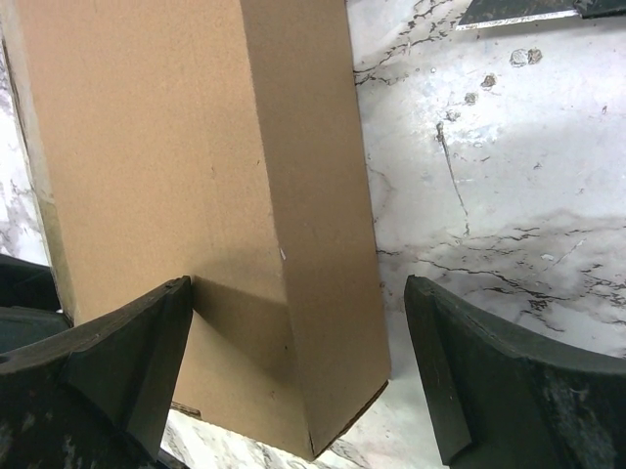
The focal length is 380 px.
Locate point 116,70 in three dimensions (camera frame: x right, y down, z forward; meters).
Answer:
(-0.080, -0.067, 0.153)

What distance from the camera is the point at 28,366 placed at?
0.067m

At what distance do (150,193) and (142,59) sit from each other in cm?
5.1

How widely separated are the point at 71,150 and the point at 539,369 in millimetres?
208

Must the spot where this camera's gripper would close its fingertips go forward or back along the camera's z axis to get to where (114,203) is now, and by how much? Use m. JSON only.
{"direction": "forward", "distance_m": 0.021}

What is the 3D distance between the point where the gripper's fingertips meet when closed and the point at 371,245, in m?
0.037

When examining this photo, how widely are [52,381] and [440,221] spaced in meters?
0.133

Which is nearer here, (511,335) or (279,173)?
(511,335)

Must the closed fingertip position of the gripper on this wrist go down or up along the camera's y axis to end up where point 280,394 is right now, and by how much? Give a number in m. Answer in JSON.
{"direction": "down", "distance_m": 0.034}

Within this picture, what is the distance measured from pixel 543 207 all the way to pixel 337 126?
7.9 cm

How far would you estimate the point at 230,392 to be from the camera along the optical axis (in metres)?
0.145

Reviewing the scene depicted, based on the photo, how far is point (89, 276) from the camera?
19.7 centimetres

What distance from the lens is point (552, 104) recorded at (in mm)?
125

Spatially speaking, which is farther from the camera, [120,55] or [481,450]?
[120,55]

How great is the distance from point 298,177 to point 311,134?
18 millimetres

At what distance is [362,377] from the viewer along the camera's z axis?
0.154 metres

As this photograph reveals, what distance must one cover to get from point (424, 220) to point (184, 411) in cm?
13.3

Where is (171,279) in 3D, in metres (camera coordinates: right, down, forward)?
(-0.053, 0.016, 0.141)

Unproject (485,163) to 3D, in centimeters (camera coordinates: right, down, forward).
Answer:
(6.2, -2.7, 13.9)

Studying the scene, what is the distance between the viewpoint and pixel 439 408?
4.47 inches

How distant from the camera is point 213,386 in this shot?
15.1cm

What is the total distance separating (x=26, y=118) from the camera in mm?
207

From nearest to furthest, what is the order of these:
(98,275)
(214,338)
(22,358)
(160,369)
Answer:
(22,358) < (160,369) < (214,338) < (98,275)

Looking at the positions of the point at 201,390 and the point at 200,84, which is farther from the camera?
the point at 201,390

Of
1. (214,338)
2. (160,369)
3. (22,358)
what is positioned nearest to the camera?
(22,358)

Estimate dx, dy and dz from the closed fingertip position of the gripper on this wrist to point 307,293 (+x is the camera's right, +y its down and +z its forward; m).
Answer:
(0.003, -0.001, -0.021)

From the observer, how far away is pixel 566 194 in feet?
0.417
